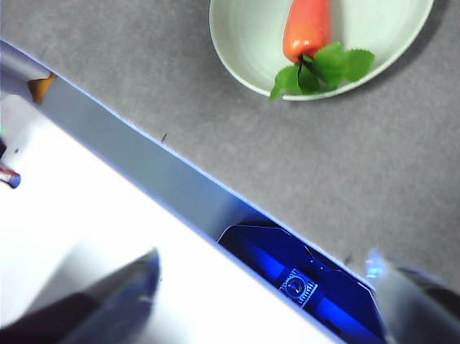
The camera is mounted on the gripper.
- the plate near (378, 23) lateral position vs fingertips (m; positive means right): +0.10
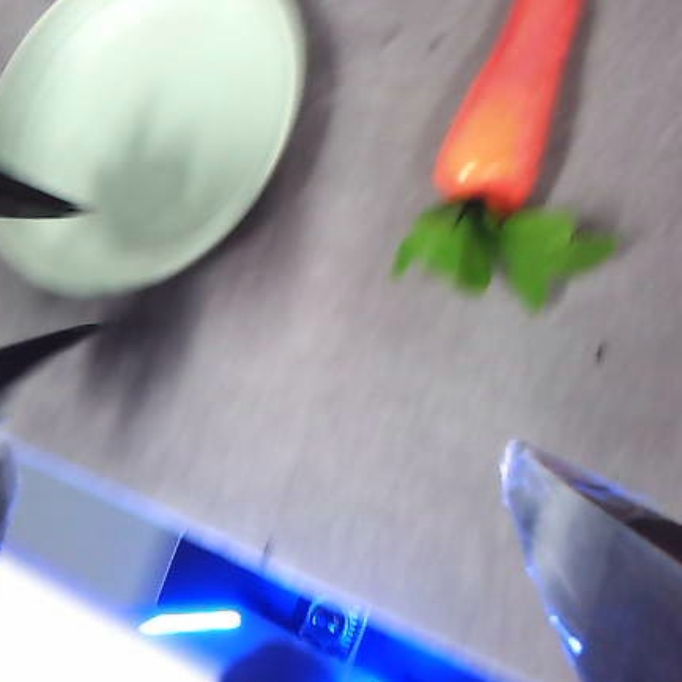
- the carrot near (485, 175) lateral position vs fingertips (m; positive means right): +0.09
